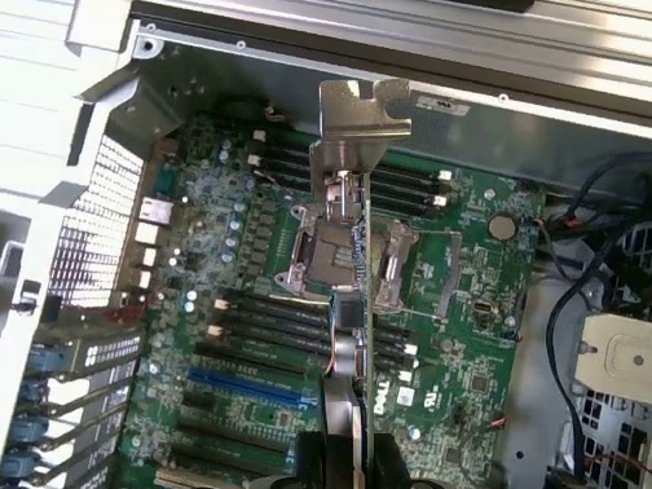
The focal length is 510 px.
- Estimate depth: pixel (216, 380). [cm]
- 39.0 cm
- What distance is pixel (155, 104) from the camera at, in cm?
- 31.6 cm
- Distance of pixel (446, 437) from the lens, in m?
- 0.383 m
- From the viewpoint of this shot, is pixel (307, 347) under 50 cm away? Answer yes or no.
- Yes
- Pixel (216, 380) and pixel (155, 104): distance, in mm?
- 209 mm
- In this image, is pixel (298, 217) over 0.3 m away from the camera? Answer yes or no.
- Yes
